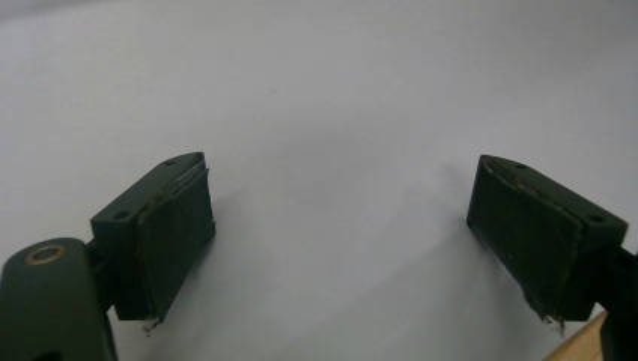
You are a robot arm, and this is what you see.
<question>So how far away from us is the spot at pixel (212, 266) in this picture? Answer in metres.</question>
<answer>approx. 0.093 metres</answer>
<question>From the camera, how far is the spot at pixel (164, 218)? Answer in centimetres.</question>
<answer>approx. 6.5 centimetres</answer>
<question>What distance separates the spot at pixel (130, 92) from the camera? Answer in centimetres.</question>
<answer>approx. 13.3 centimetres</answer>
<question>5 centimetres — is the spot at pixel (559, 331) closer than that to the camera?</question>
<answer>no</answer>
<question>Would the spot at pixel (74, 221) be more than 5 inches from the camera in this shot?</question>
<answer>no</answer>
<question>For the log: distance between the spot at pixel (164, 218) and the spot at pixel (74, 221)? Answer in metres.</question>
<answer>approx. 0.057 metres</answer>
